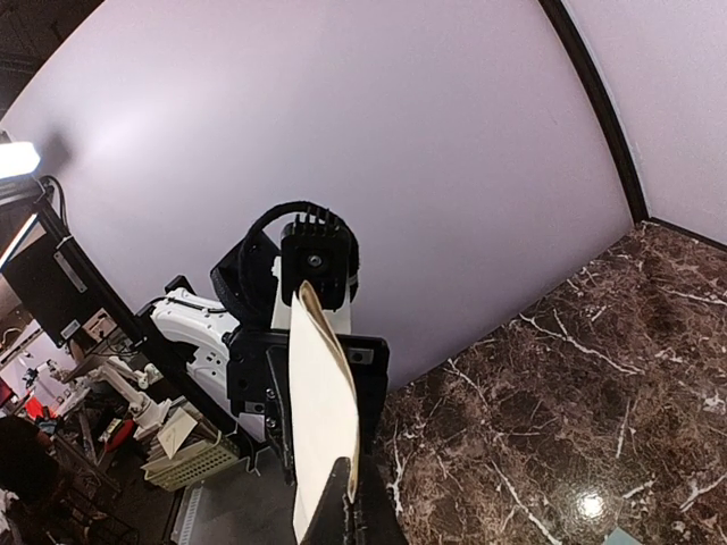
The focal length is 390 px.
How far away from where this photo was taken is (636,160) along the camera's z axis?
2.037ft

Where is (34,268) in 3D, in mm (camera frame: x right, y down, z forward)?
(-706, -11, 665)

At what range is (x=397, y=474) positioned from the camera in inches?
21.74

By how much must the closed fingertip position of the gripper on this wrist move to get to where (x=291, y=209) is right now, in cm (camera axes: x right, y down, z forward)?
(-3.4, -8.7, 11.9)

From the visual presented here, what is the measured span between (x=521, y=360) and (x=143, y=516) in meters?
2.802

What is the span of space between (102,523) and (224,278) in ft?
9.435

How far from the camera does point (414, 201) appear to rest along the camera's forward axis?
656 mm

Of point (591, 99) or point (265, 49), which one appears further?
point (591, 99)

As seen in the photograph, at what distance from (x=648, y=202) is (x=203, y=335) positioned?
86.0 centimetres

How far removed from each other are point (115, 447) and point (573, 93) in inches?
125.39

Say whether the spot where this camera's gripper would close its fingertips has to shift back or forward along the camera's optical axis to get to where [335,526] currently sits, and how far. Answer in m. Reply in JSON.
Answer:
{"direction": "back", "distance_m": 0.031}

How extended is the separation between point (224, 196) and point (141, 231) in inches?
6.92

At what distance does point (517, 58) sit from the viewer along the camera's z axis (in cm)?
58.4

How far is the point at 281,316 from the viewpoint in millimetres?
236

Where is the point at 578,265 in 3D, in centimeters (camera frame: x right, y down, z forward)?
(47.1, -1.7, 72.0)

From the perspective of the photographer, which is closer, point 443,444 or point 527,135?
point 443,444

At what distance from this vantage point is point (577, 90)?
2.003 feet

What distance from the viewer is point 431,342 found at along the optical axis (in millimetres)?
749

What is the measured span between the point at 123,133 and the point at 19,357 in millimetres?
3555

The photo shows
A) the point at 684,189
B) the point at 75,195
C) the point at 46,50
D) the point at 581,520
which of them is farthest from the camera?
the point at 46,50

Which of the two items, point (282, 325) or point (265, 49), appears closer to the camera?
point (282, 325)

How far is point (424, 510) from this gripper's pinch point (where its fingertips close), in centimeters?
47.6

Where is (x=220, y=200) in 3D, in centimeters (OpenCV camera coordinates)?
(-22.5, -12.5, 63.3)

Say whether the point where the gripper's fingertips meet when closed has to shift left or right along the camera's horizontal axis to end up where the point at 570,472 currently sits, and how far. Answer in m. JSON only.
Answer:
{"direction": "right", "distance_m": 0.268}

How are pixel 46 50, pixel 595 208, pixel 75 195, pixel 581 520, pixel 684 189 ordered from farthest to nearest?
pixel 46 50 → pixel 595 208 → pixel 75 195 → pixel 684 189 → pixel 581 520

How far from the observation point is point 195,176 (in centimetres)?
61.5

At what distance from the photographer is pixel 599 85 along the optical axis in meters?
0.584
